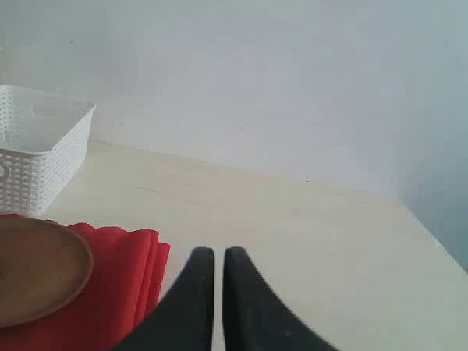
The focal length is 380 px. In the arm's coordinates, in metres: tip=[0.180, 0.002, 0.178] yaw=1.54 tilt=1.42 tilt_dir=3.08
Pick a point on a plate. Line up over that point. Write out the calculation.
Plate: at (19, 269)
Spot straight below the gripper: below the picture
Gap right in the picture ≈ -0.145 m
Gap up in the picture ≈ 0.186 m
Picture right, in the arm's axes = (cos(yaw), sin(yaw)) = (cos(1.54), sin(1.54)) = (0.031, 1.000)
Picture up, in the arm's axes = (-sin(yaw), cos(yaw)) = (-1.000, 0.031)
Move = gap right × picture right + gap up × picture up = -0.145 × (0.031, 1.000) + 0.186 × (-1.000, 0.031) = (-0.190, -0.139) m
New position = tip + move = (0.180, 0.002) + (-0.190, -0.139) = (-0.010, -0.137) m
Distance to move = √((-0.190)² + (-0.139)²) = 0.235 m
Lined up before moving (within 0.02 m)? 0.235 ≥ 0.02, so no
